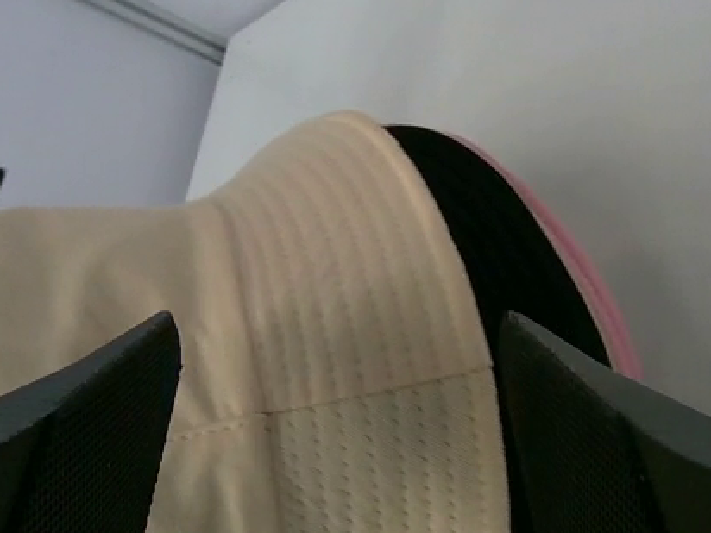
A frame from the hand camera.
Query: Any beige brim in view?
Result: yes
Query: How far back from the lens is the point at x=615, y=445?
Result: 0.09 metres.
